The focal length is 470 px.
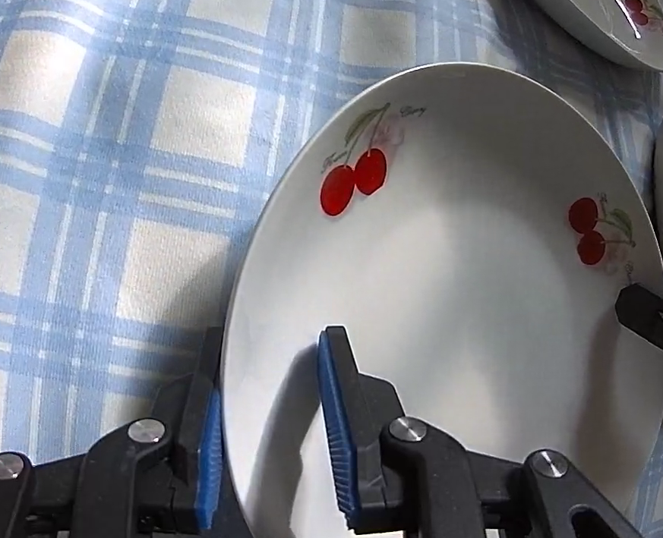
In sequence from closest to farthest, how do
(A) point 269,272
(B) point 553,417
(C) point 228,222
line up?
1. (A) point 269,272
2. (C) point 228,222
3. (B) point 553,417

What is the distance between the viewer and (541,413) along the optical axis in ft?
0.542

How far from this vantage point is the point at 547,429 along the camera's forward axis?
0.540 feet

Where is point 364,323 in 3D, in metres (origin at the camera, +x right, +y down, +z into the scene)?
(0.010, 0.017, 0.141)

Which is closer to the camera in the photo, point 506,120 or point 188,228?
point 188,228

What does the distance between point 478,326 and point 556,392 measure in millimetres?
50

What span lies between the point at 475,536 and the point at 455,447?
2.2cm

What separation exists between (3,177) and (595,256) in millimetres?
220

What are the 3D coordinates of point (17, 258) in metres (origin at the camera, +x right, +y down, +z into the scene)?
(-0.086, -0.001, 0.108)

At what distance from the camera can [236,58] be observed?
0.142m

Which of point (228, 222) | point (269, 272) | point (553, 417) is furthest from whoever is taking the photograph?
point (553, 417)

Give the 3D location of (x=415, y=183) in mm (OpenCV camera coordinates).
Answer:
(28, -28, 151)

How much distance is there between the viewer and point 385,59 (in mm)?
163

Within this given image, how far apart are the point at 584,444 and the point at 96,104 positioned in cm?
22.0

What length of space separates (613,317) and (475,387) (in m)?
0.079

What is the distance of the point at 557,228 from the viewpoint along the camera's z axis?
177 millimetres

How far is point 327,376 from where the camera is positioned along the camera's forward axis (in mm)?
104

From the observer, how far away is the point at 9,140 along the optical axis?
0.357 ft

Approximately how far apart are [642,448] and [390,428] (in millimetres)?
149

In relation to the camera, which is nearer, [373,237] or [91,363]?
[91,363]

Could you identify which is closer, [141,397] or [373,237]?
[141,397]

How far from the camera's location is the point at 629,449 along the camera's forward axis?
158 mm

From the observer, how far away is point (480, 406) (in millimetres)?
156
